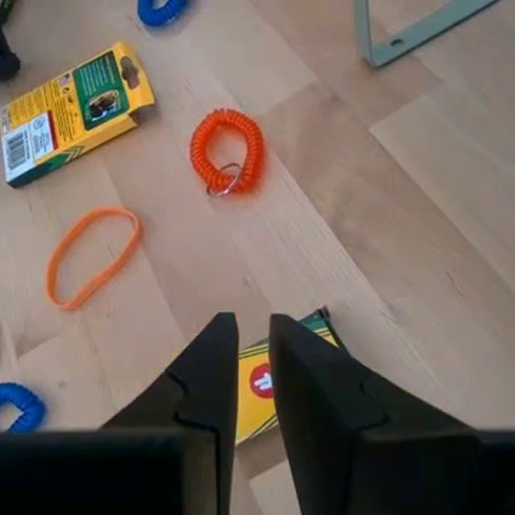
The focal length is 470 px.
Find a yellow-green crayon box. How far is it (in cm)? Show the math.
Pixel: (70, 115)
Edges: (3, 152), (145, 74)
Apparent span = √((145 - 3)² + (152 - 74)²) = 162 px
Actual span ≈ 11.2 cm
Distance from the camera = focal length · actual span / apparent span = 470 · 11.2 / 162 = 32.5 cm
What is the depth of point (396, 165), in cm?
23.7
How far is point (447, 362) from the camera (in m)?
0.195
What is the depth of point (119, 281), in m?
0.264
